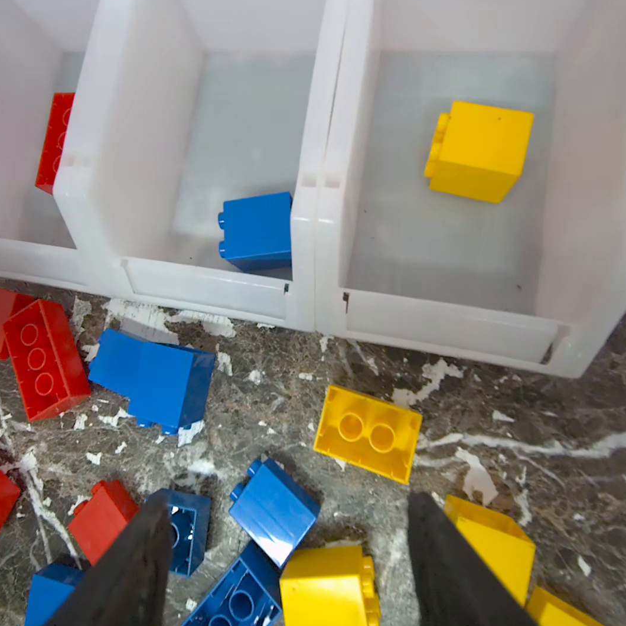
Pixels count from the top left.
(1) If you walked around to the far side and faced the camera, would the yellow square lego at (499, 541) be on your right or left relative to the square yellow plastic brick at (331, 602)?
1. left 2. right
Solution: 1
(2) Scanning the photo from right to left, which object comes up first: the square yellow plastic brick at (331, 602) or the yellow square lego at (499, 541)?
1. the square yellow plastic brick 2. the yellow square lego
Solution: 2
